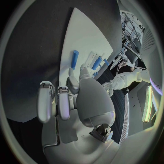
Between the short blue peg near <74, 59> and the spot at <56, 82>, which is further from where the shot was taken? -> the spot at <56, 82>
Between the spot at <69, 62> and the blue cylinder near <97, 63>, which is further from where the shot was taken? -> the blue cylinder near <97, 63>
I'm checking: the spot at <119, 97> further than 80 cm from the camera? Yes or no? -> yes
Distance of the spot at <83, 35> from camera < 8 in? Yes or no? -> yes
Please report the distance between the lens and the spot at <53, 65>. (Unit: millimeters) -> I'd say 103 mm.
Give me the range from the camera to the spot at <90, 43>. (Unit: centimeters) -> 12.5 cm.
